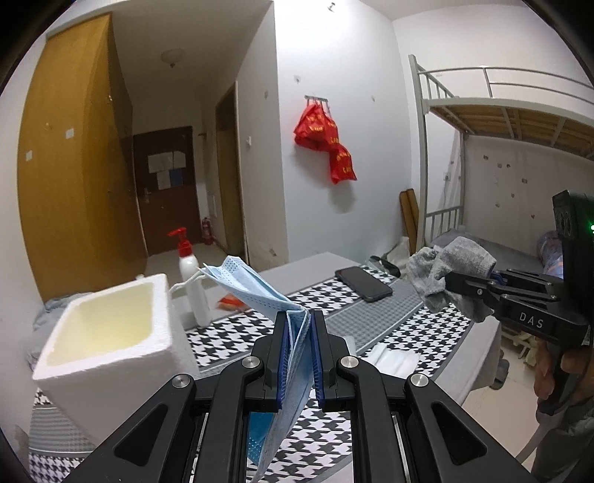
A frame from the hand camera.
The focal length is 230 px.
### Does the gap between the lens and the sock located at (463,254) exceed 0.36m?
nope

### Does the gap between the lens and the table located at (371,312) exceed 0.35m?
yep

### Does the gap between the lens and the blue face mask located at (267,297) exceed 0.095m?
yep

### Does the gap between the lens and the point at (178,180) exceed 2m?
yep

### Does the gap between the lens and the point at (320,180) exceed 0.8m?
yep

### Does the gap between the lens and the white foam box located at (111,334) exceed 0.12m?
yep

